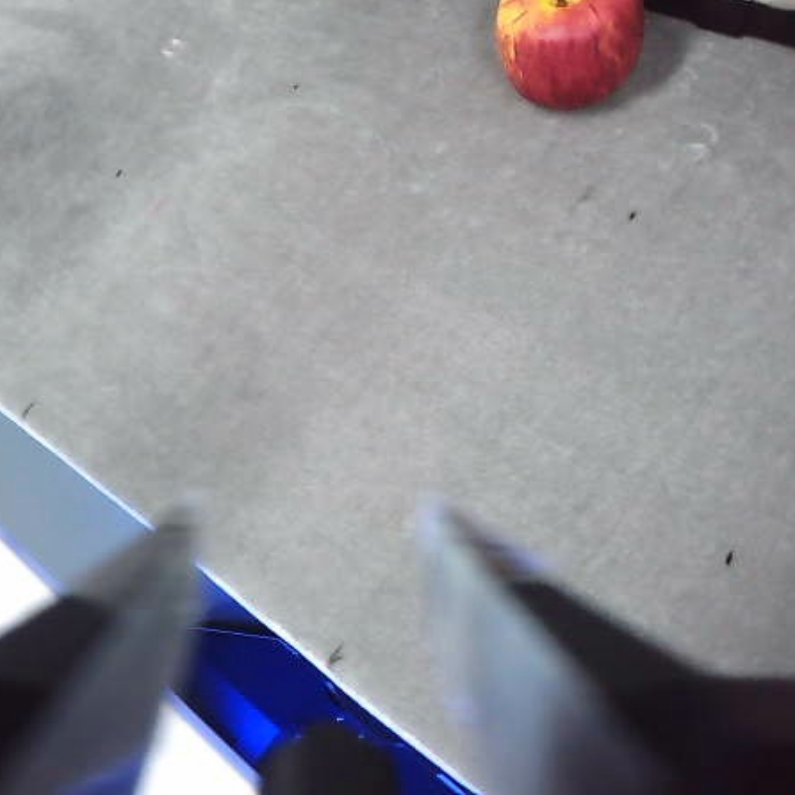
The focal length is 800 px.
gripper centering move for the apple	Right: 117 mm and up: 86 mm
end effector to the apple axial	286 mm
